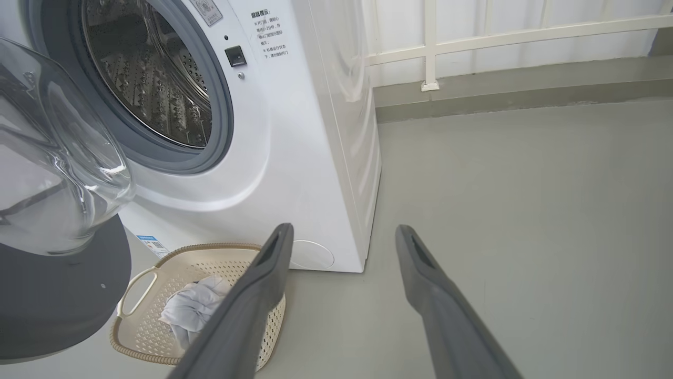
Question: How far does the camera sit from the spot at column 195, row 308? Roughly is fine.
Answer: 44 cm

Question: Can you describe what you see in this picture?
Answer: A white front-loading washing machine stands with its door open on a grey floor, with a beige basket holding some pale cloth in front of it and a white railing behind.

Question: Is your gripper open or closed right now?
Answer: My gripper is open.

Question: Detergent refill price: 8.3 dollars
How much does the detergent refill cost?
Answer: The detergent refill costs 8.3 dollars.

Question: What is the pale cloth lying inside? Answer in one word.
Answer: Basket

